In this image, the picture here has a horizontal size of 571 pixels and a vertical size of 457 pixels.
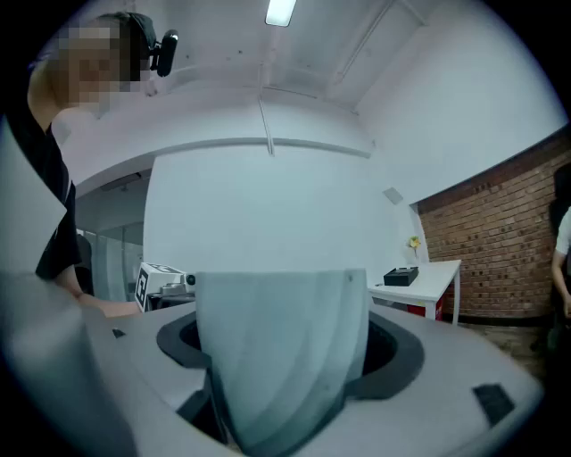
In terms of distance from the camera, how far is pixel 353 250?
1.002m

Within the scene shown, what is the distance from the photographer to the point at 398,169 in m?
1.133

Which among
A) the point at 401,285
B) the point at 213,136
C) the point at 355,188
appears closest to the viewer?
the point at 401,285

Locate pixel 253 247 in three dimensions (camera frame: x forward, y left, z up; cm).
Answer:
(82.5, 20.1, -10.4)

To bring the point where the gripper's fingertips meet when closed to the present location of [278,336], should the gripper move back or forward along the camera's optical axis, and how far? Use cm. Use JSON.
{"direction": "back", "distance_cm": 5.0}

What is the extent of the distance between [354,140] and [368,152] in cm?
19.9

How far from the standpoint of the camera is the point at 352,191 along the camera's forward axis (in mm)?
1133

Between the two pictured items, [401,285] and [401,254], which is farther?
[401,254]

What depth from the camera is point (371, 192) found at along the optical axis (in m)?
1.204

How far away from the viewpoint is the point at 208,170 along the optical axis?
0.854 m

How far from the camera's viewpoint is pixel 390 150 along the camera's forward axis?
116.4 centimetres

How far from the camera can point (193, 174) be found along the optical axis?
82.1cm

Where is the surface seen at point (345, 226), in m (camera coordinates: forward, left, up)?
(1.028, -0.478, 0.038)

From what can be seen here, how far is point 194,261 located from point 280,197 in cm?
70.4

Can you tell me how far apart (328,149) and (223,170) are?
99.4 cm

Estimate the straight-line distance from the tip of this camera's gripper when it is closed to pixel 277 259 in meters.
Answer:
0.752

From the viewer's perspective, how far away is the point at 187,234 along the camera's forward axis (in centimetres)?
74.2

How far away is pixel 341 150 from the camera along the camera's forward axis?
1.209 meters

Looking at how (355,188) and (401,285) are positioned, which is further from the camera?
(355,188)

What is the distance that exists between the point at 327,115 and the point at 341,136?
346mm

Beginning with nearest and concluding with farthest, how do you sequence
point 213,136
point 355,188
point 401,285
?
point 401,285
point 213,136
point 355,188

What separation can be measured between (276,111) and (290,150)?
50.4cm

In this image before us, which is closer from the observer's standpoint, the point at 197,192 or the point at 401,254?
the point at 197,192

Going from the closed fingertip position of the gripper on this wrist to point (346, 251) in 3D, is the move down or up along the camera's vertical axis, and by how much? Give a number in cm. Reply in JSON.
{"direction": "down", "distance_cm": 10.3}

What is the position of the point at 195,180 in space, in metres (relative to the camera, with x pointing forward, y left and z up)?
(0.818, 0.637, 0.356)

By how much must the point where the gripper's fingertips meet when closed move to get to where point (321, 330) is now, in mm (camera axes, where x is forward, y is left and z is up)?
(-49, -25, 3)

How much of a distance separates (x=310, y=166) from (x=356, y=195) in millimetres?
492
